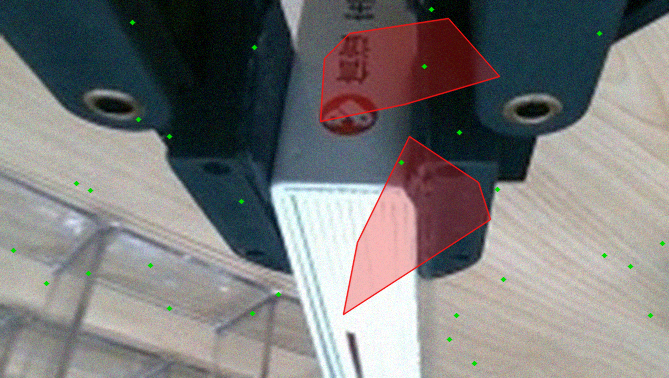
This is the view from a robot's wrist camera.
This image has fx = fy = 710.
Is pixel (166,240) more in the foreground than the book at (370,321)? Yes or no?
No.

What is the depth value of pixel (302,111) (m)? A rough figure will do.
0.09 m.

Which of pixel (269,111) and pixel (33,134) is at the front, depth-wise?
Pixel (269,111).

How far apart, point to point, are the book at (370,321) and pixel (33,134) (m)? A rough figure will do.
0.19 m.

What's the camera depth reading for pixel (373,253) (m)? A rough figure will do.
0.09 m.

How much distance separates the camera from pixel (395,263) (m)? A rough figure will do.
0.09 m.

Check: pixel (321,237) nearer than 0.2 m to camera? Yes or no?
Yes.

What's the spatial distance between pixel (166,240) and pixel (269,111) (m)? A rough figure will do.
0.23 m.

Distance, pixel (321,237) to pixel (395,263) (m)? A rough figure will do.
0.01 m.

